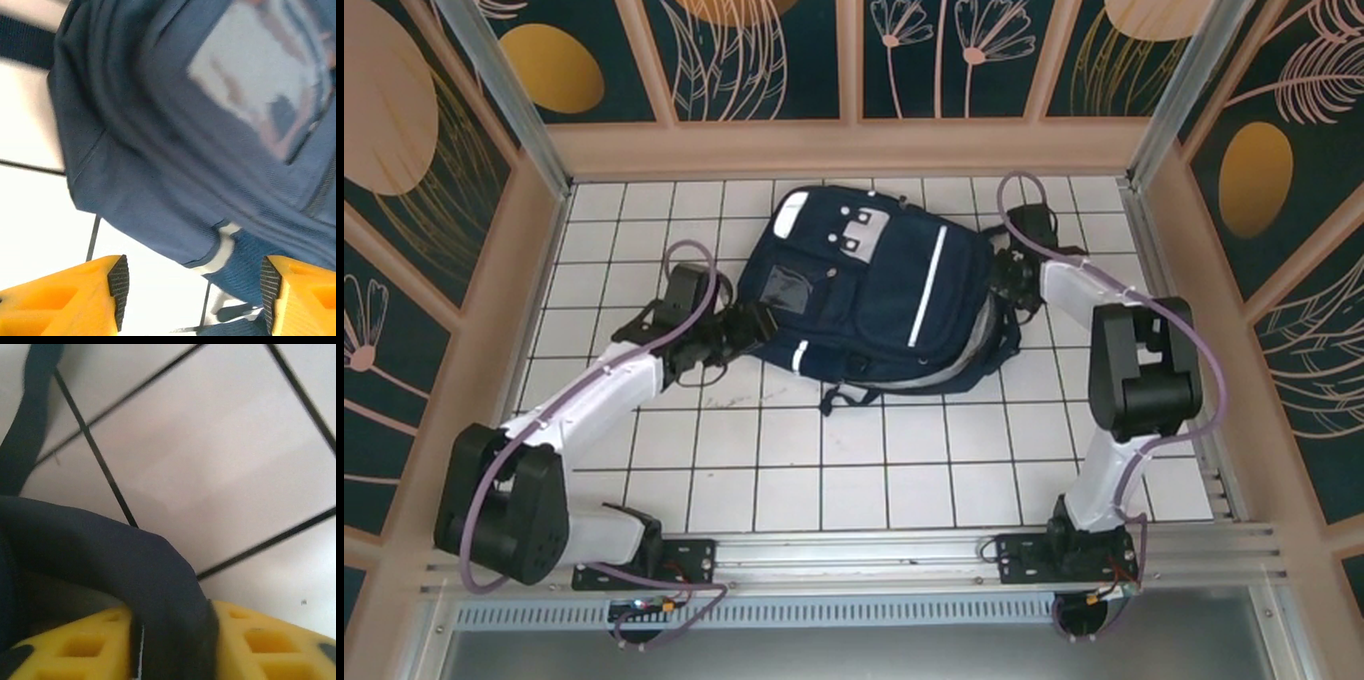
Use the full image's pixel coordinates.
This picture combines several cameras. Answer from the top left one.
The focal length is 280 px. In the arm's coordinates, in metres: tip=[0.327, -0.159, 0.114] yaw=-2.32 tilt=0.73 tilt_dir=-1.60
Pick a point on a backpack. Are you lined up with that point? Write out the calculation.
Backpack: pixel (249, 136)
Going straight down, the gripper lands at: (117, 227)
Offset right in the picture ≈ 0.062 m
Offset up in the picture ≈ 0.051 m
Picture right, in the arm's axes = (cos(yaw), sin(yaw)) = (cos(-2.32), sin(-2.32)) = (-0.681, -0.732)
Picture up, in the arm's axes = (-sin(yaw), cos(yaw)) = (0.732, -0.681)
Move = offset right · picture right + offset up · picture up = 0.062 · (-0.681, -0.732) + 0.051 · (0.732, -0.681) = (-0.005, -0.080) m
Goal = tip + move = (0.327, -0.159) + (-0.005, -0.080) = (0.322, -0.239) m
Length of the move = √((-0.005)² + (-0.080)²) = 0.080 m
Lined up (within 0.02 m)? 0.080 ≥ 0.02, so no
